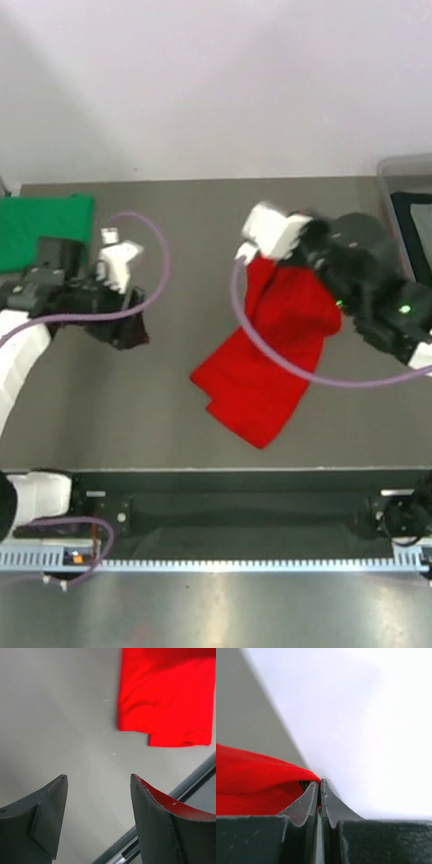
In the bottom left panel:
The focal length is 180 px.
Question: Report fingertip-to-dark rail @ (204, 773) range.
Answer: Around 321 millimeters

